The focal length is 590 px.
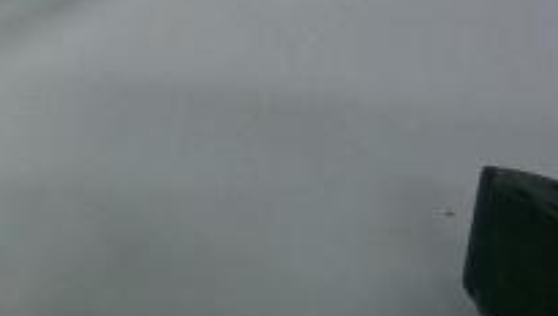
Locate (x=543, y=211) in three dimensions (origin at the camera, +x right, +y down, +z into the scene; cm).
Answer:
(3.3, 0.7, 8.5)

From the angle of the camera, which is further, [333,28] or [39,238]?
[333,28]

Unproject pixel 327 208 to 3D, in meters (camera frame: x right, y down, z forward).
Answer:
(0.009, 0.010, 0.126)

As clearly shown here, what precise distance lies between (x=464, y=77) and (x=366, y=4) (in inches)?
1.12

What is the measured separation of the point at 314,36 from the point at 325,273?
57 millimetres

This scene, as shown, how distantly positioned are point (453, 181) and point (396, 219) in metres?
0.01

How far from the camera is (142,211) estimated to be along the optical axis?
0.399 ft

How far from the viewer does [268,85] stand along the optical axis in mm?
137

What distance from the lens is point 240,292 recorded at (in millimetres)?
116

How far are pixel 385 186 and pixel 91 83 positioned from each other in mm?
69

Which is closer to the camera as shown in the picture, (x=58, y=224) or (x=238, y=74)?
(x=58, y=224)

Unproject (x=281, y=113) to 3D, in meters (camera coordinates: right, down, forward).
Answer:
(0.000, -0.010, 0.135)

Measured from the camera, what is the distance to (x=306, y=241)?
0.12 meters

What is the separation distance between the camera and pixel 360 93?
13.8cm

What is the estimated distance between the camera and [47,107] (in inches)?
5.10

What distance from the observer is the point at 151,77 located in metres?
0.14

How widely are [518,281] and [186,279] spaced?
5.8 cm

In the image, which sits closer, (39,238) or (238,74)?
(39,238)

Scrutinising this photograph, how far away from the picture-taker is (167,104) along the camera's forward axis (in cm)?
13.3

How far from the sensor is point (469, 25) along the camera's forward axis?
0.15 meters
